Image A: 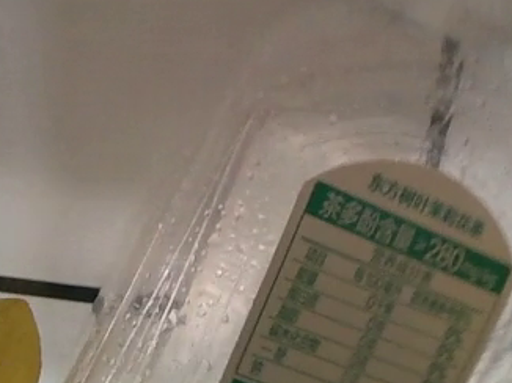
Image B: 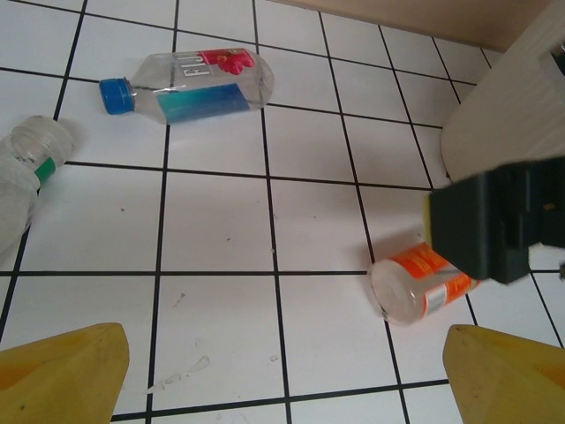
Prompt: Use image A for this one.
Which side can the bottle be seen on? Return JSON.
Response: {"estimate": "right"}

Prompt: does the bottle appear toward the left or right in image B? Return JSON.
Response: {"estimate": "left"}

